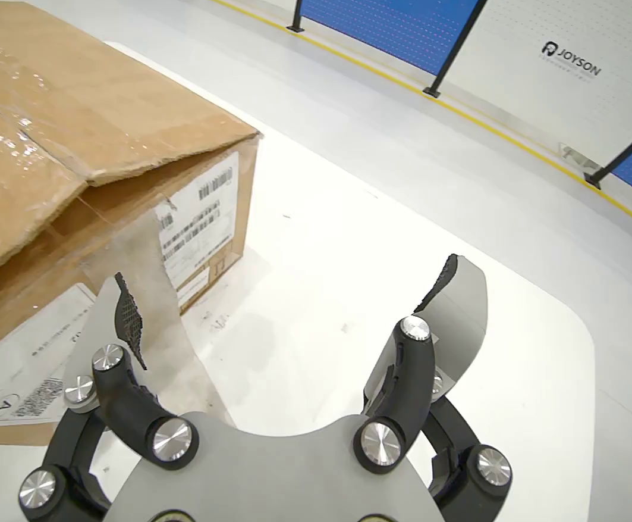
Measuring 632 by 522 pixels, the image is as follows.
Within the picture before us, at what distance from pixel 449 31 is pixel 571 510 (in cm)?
281.3

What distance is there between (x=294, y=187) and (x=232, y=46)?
2.38 metres

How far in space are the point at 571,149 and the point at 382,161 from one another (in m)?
1.78

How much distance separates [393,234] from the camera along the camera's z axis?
41.0 centimetres

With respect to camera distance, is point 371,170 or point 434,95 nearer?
point 371,170

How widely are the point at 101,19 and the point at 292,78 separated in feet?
5.24

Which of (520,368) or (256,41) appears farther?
(256,41)

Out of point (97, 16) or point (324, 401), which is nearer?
point (324, 401)

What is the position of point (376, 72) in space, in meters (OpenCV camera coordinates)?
(0.497, -1.591, 2.401)

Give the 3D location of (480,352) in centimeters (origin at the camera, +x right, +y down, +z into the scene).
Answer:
(18.5, 10.6, 34.2)

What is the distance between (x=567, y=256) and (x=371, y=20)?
89.51 inches

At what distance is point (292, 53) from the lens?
2255mm

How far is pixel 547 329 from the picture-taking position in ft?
1.27

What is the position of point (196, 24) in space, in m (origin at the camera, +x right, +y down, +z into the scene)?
(-1.012, -1.994, 2.209)

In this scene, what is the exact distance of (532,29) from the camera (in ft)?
6.25

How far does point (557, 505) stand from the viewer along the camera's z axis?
270 mm

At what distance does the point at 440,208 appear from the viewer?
5.205ft

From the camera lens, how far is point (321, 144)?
5.409 ft

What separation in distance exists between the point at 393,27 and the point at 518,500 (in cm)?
294.1

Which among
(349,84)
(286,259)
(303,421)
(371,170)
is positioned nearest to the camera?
(303,421)

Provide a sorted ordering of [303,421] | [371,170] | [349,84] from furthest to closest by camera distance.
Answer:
[349,84]
[371,170]
[303,421]

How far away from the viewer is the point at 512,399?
319 mm

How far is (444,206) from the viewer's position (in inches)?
62.96
